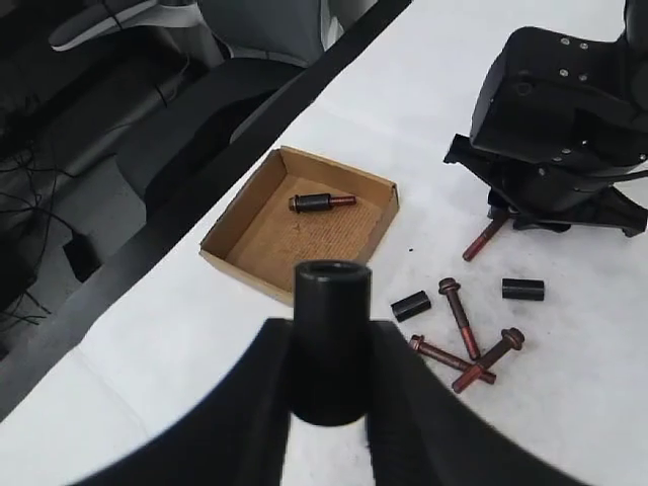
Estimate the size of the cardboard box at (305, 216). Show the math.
Real span ≈ 15.5 cm
Edges: (261, 291), (337, 163)
Apparent span = √((337 - 261)² + (291 - 163)²) = 149 px
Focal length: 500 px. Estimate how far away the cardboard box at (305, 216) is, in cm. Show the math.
Depth = focal length × real span / apparent span = 500 × 15.5 / 149 = 52.0 cm
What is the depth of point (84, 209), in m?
1.660
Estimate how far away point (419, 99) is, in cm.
59.9
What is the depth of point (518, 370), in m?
0.407
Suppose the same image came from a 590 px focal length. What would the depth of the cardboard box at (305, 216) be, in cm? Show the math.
Depth = focal length × real span / apparent span = 590 × 15.5 / 149 = 61.4 cm
